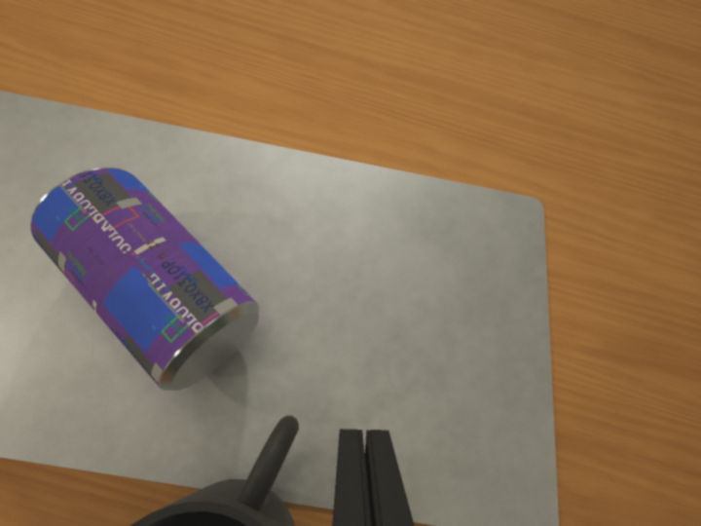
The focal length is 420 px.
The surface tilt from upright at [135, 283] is 77 degrees.
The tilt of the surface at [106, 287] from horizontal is 36 degrees.
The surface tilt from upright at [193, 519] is 90 degrees.
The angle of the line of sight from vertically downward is 24 degrees.
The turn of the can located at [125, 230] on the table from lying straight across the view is 44 degrees.
